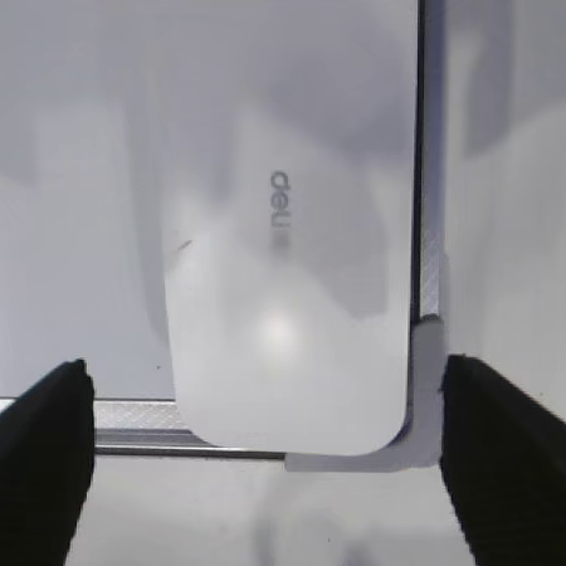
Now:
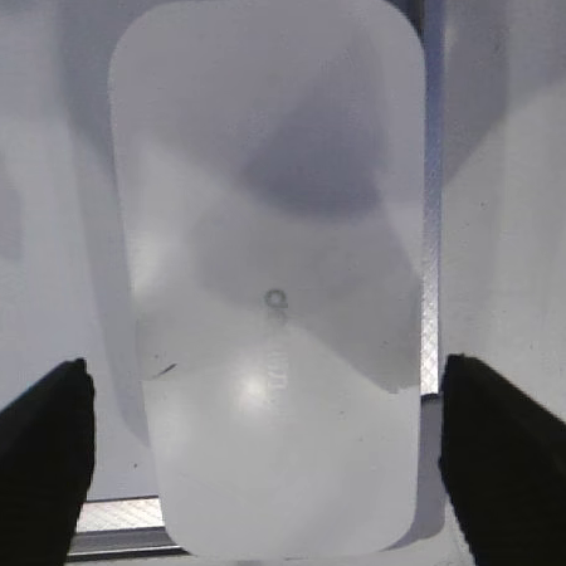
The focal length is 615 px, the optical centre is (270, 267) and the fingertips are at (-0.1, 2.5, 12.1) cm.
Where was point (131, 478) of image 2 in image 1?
[154, 379]
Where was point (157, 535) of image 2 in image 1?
[182, 437]
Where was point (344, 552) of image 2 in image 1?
[338, 451]
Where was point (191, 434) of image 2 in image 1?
[203, 314]
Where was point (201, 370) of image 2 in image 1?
[213, 246]
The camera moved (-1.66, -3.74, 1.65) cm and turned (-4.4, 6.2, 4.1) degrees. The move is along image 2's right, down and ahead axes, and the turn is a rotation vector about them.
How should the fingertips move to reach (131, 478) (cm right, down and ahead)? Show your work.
Same point in image 1: (154, 379)
Lens distortion: small
With the camera's turn undone = (154, 379) rotated by (4.4, -6.2, -4.1) degrees = (92, 344)
Shift in y = 344 - 478 = -134 px
Pixels from centre = 344 - 267 = 77 px
Depth = (focal length · move down - pixels from centre · move ahead) / shift = (615 · (-3.74) - 77 · 1.65) / (-134) = (-2300.1 - 127.05) / (-134) = -2427.15 / (-134) = 18.1 cm
Right of the camera = (x - centre x) · depth / focal length = (131 - 270) · 18.1 / 615 = -4.1 cm
Down from the camera = (y - centre y) · depth / focal length = (478 - 267) · 18.1 / 615 = 6.2 cm
Offset = (right, down, depth) - fingertips = (-4.1, 6.2, 18.1) - (-0.1, 2.5, 12.1) = (-4.0, 3.7, 6.0) cm
Between the fingers? no
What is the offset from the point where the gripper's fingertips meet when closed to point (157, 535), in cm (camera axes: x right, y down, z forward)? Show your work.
Same point in image 1: (182, 437)
Lens distortion: small
With the camera's turn undone = (182, 437) rotated by (4.4, -6.2, -4.1) degrees = (126, 398)
Shift in y = 398 - 535 = -137 px
Pixels from centre = 398 - 267 = 131 px
Depth = (focal length · move down - pixels from centre · move ahead) / shift = (615 · (-3.74) - 131 · 1.65) / (-137) = (-2300.1 - 216.15) / (-137) = -2516.25 / (-137) = 18.4 cm
Right of the camera = (x - centre x) · depth / focal length = (157 - 270) · 18.4 / 615 = -3.4 cm
Down from the camera = (y - centre y) · depth / focal length = (535 - 267) · 18.4 / 615 = 8.0 cm
Offset = (right, down, depth) - fingertips = (-3.4, 8.0, 18.4) - (-0.1, 2.5, 12.1) = (-3.3, 5.5, 6.3) cm
Between the fingers? no
